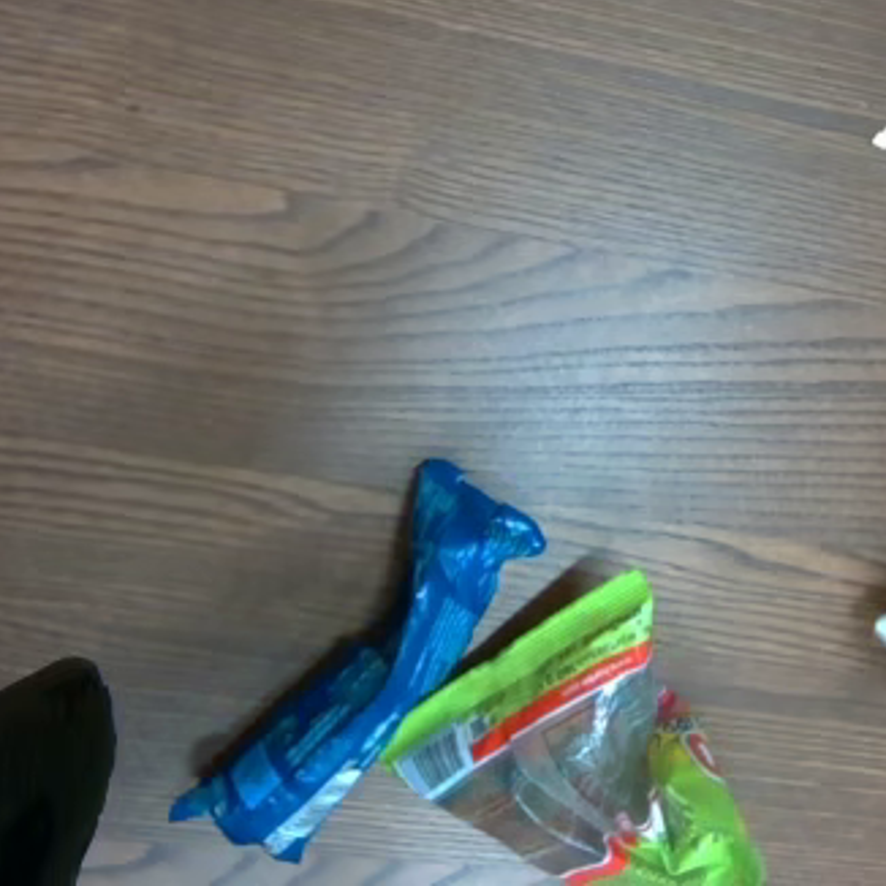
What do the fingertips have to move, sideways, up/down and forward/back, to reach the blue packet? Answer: 11.2 cm left, 21.3 cm down and 16.9 cm forward to reach the blue packet.
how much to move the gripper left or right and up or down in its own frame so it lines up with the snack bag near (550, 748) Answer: Aligning the claw with the snack bag near (550, 748) in the gripper frame takes 0.6 cm left and 20.2 cm down.
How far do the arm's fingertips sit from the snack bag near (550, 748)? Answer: I'd put it at 27.0 cm.
